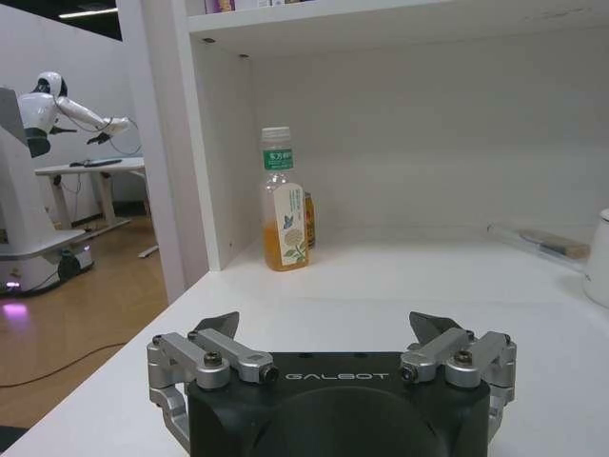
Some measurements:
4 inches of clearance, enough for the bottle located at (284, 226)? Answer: Yes.
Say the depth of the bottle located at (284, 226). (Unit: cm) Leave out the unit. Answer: 53.1
